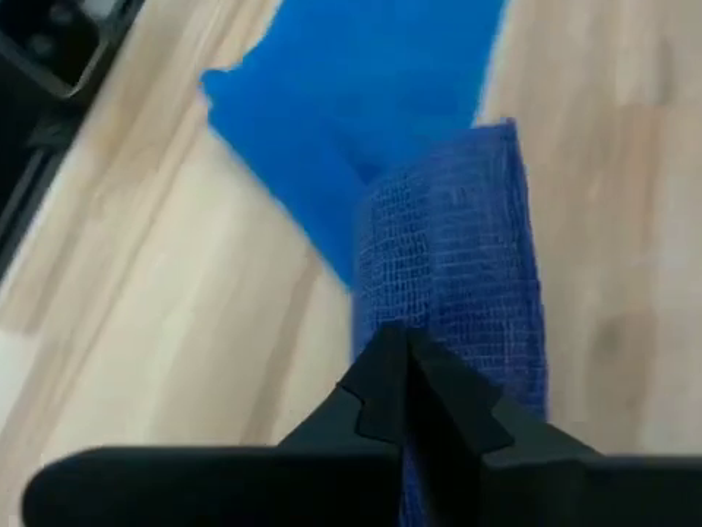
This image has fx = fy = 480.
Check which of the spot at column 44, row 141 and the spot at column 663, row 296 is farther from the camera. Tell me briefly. Probably the spot at column 44, row 141.
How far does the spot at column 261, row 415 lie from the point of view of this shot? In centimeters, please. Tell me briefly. It's 14.2 centimeters away.
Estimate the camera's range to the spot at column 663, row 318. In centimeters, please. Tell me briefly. 12.3 centimeters from the camera.
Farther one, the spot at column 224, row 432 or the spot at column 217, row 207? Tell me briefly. The spot at column 217, row 207.
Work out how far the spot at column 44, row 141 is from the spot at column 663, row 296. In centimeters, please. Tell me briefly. I get 24.5 centimeters.
